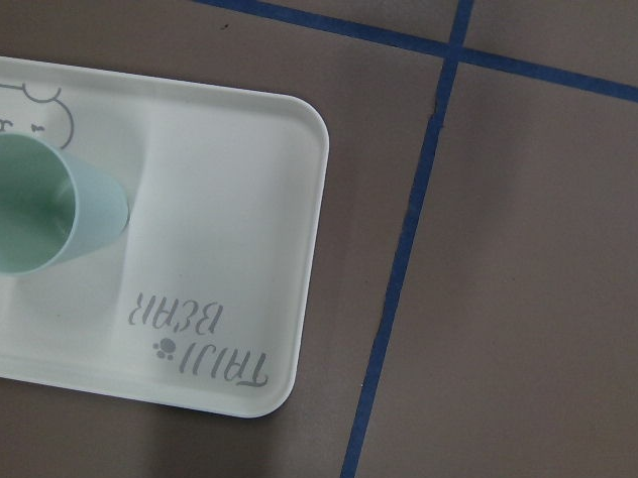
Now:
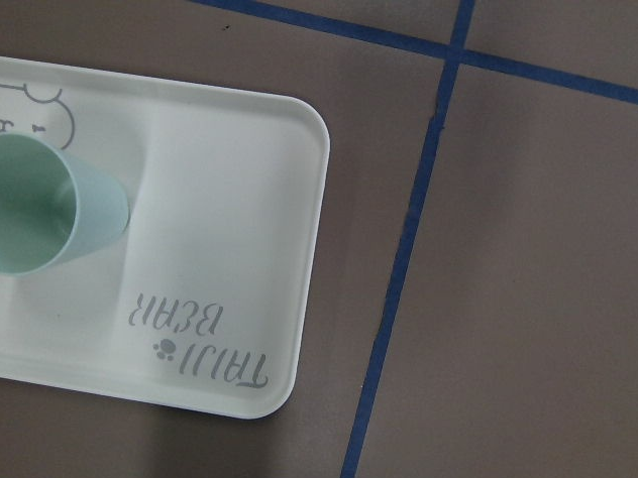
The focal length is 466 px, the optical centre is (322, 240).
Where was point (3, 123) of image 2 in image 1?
[2, 123]
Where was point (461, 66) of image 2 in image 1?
[460, 64]
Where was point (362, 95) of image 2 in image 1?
[362, 94]
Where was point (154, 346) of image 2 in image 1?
[154, 345]
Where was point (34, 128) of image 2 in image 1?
[33, 128]
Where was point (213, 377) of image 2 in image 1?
[213, 376]
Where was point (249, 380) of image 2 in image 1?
[249, 379]
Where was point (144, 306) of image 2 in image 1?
[144, 305]
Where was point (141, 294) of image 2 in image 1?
[141, 294]
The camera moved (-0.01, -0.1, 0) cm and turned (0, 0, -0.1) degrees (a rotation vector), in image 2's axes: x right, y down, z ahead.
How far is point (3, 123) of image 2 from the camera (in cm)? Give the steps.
Same point in image 1: (2, 123)
Lens distortion: small
Corrected for the turn = (2, 123) rotated by (0, 0, 0.1) degrees = (2, 122)
Shift in x = 2 - 3 = -1 px, too small to triangulate
Estimated depth ≈ 33.2 cm
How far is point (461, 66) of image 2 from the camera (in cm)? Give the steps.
Same point in image 1: (460, 64)
Lens distortion: small
Corrected for the turn = (460, 64) rotated by (0, 0, 0.1) degrees = (460, 64)
Shift in y = 64 - 66 = -2 px, too small to triangulate
Estimated depth ≈ 32.3 cm
